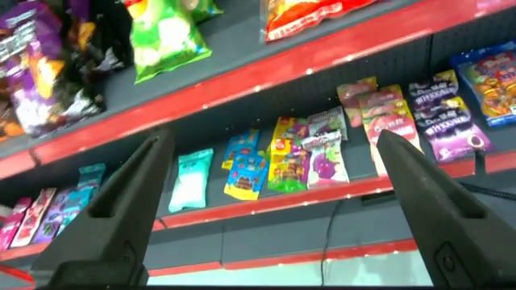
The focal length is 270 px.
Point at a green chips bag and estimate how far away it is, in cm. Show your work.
Location: (169, 45)
Edges: (131, 41), (199, 33)
Span in the image = √((199 − 131)² + (41 − 33)²) = 68 px
Real span ≈ 11.7 cm
Distance from the camera = focal length × real span ÷ span in the image = 270 × 11.7 ÷ 68 = 46.5 cm
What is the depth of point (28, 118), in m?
0.491
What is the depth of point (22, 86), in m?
0.472
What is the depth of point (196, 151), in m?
0.940
